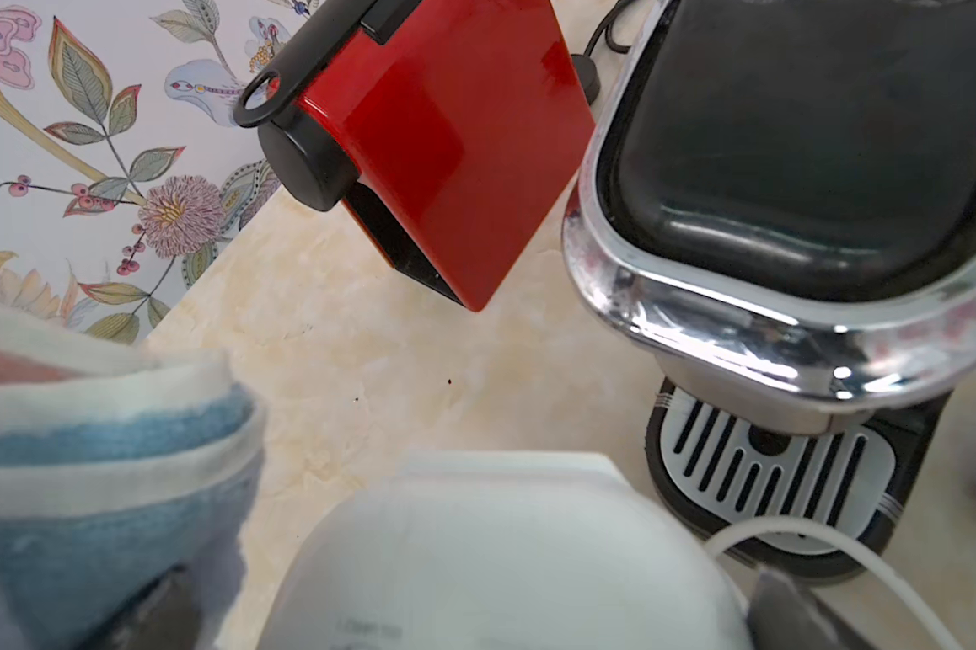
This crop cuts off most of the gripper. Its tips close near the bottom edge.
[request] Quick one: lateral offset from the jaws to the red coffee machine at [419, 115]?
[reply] Maybe 34 mm to the left.
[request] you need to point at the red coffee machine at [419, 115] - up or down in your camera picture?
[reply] Go up.
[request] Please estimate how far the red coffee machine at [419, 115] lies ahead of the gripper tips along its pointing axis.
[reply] 283 mm from the fingertips.
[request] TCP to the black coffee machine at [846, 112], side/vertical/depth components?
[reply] The move is 77 mm to the right, 66 mm up and 58 mm forward.
